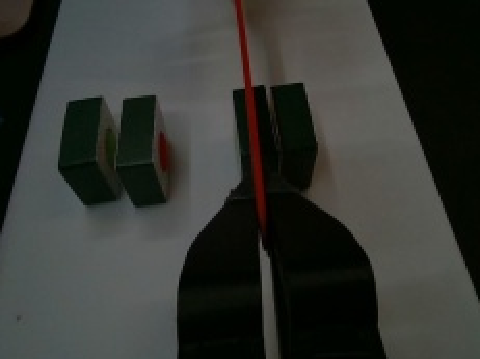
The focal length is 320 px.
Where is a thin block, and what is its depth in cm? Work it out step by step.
Position in the image: (298, 146)
Edge pixels: (280, 137), (315, 134)
Size in pixels = sqrt((315 - 280)**2 + (137 - 134)**2) = 35 px
True size ~ 1.8 cm
Distance from the camera = focal length * true size / size in pixels = 320 * 1.8 / 35 = 16.5 cm
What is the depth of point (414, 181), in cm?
18.8
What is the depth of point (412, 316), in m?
0.154
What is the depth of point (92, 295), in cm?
16.5
